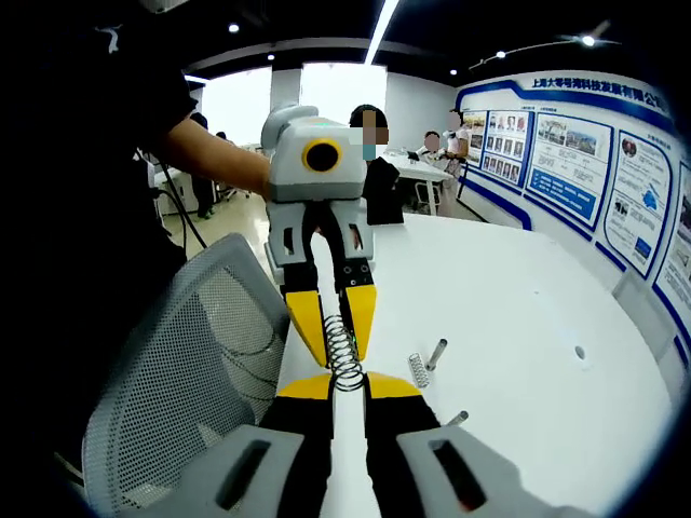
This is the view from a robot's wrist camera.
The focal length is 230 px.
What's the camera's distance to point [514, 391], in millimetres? That's 239 mm.
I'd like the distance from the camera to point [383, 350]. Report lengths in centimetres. 32.0 cm from the camera.
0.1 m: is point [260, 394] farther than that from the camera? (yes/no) yes
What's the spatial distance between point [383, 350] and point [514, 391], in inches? Best guess: 8.9 in.
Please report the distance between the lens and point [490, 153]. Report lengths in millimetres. That's 2733 mm.
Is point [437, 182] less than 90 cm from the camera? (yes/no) no
